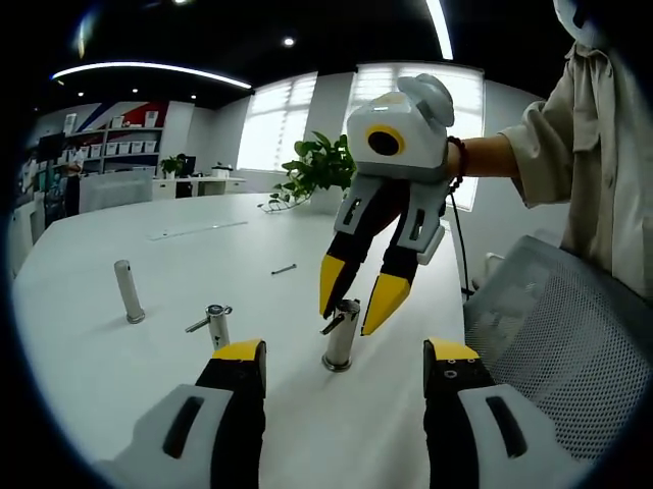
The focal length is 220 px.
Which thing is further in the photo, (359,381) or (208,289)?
(208,289)

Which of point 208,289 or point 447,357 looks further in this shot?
point 208,289

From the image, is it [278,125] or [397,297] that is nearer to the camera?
[397,297]

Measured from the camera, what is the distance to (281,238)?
492 mm

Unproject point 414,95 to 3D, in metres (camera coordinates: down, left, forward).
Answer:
(-0.109, -0.053, 0.119)

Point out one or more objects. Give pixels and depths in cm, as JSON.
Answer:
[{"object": "loose cotter pin", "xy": [283, 270], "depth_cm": 33.6}]

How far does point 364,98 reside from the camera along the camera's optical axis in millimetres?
2355

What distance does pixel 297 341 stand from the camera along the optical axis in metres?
0.194

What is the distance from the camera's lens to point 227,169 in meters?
3.264

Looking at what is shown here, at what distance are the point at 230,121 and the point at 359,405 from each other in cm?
536.0

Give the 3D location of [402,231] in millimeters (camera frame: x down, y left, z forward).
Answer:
(-12, -45, 154)

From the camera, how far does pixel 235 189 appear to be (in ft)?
9.946

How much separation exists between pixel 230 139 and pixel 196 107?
1.672 metres

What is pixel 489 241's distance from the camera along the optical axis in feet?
6.356

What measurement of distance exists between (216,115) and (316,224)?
5632 millimetres

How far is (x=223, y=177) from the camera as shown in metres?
2.906

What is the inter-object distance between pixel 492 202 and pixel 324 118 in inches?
94.63

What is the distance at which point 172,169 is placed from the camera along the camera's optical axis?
2350mm
